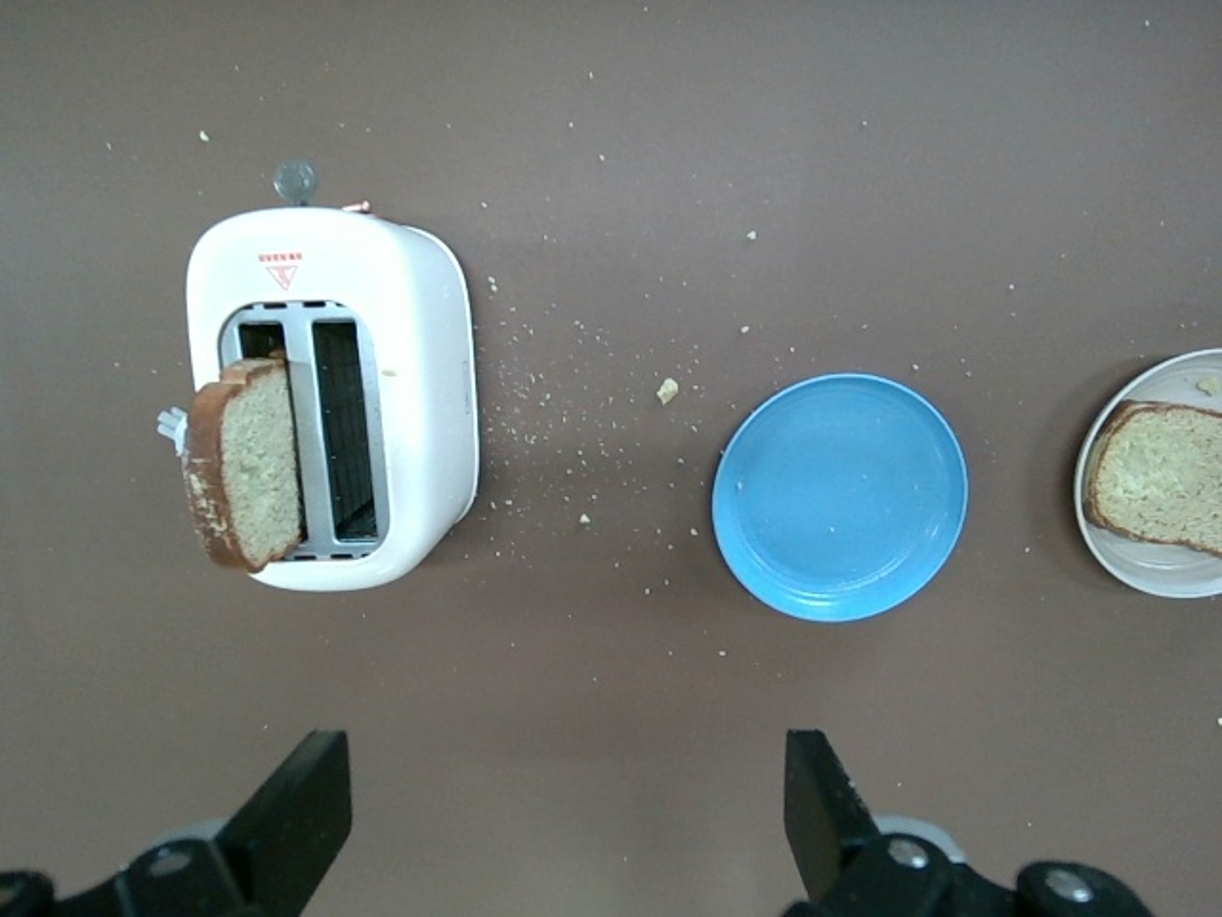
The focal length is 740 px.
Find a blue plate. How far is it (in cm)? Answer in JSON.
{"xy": [842, 478], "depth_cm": 58.6}
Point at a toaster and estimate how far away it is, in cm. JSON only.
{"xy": [350, 291], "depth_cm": 40.5}
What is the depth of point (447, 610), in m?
0.62
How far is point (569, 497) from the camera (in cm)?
59.6
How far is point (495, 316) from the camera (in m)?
0.57
